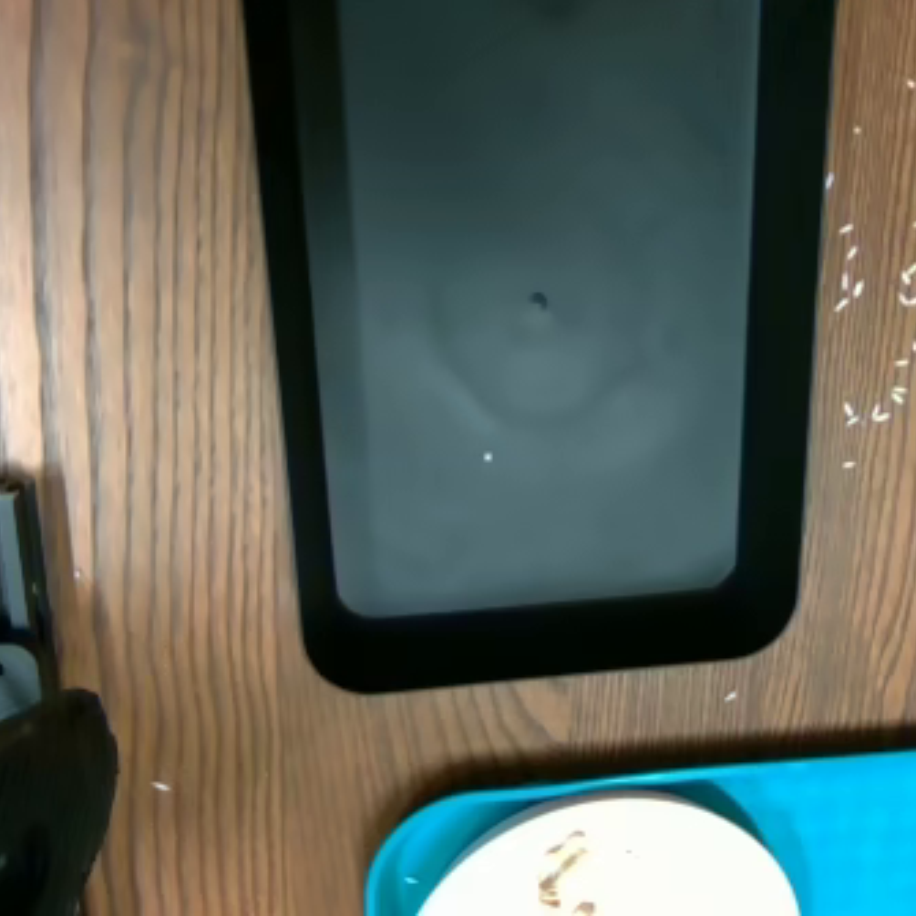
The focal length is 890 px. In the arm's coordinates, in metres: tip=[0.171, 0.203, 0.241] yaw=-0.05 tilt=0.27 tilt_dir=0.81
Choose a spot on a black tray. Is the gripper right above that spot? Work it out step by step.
Black tray: at (540, 288)
Spot straight below the gripper: (421, 352)
Offset right in the image ≈ 0.045 m
Offset up in the image ≈ 0.023 m
Image right, in the arm's axes = (cos(yaw), sin(yaw)) = (cos(-0.05), sin(-0.05)) = (0.999, -0.050)
Image up, in the arm's axes = (-sin(yaw), cos(yaw)) = (0.050, 0.999)
Move = offset right × image right + offset up × image up = 0.045 × (0.999, -0.050) + 0.023 × (0.050, 0.999) = (0.046, 0.021) m
Goal = tip + move = (0.171, 0.203) + (0.046, 0.021) = (0.217, 0.224) m
Length of the move = √(0.046² + 0.021²) = 0.051 m
Lined up (within 0.02 m)? 0.051 ≥ 0.02, so no
